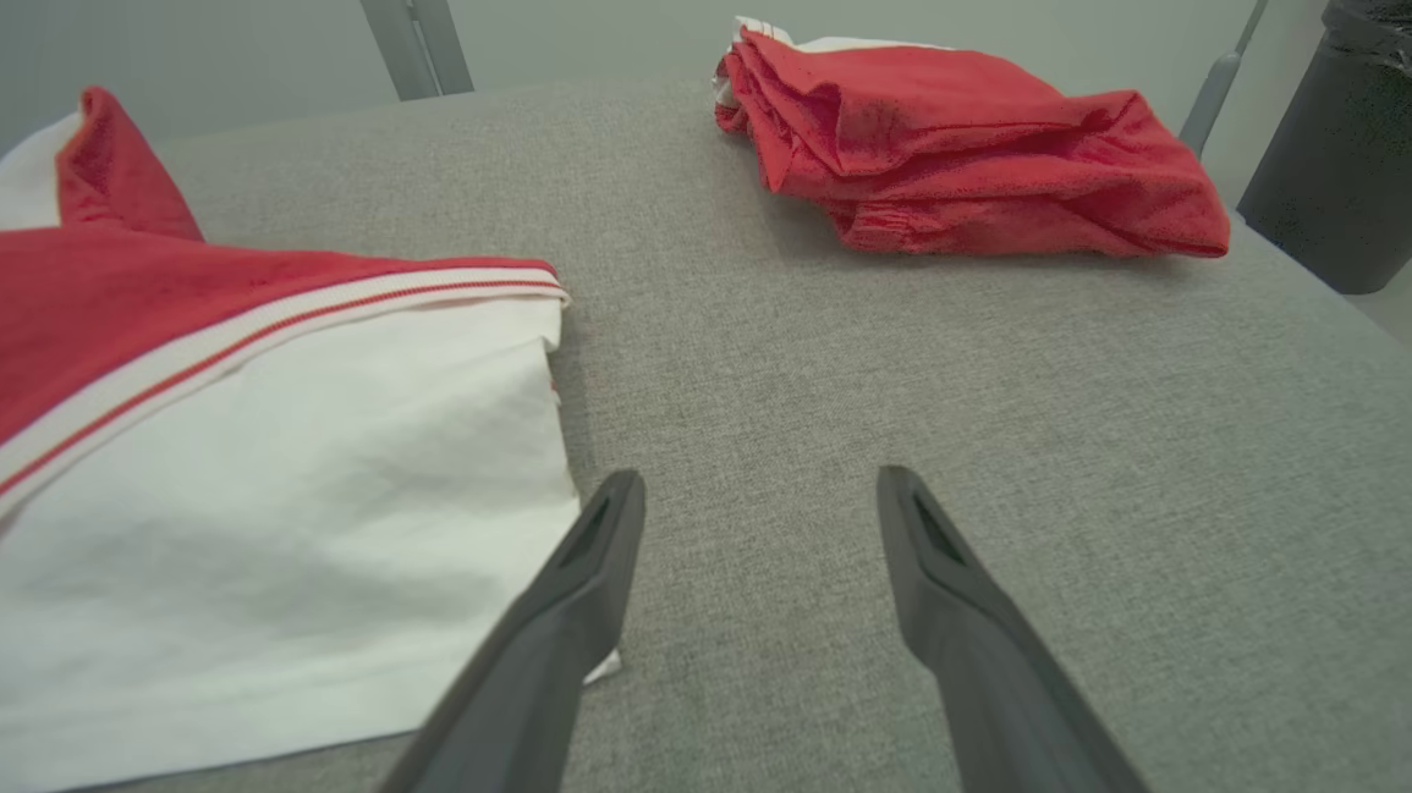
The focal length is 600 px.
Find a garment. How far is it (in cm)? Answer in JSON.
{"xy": [941, 150], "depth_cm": 18.6}
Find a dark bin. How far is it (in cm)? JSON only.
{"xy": [1399, 132], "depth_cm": 66.6}
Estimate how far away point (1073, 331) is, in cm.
19.6
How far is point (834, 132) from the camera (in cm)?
18.7
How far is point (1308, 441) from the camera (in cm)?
17.3
